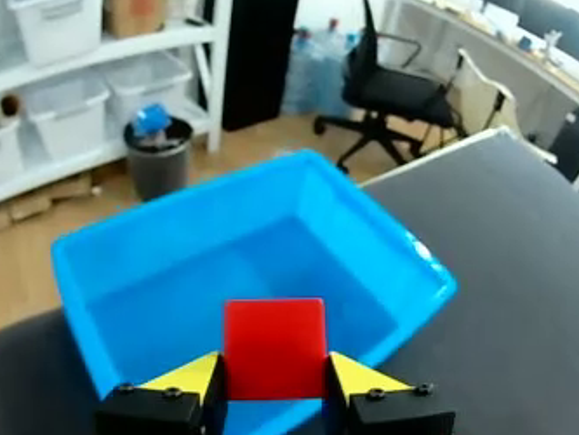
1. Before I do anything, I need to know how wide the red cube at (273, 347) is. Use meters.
0.035 meters
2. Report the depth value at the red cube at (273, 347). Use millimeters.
119 millimeters
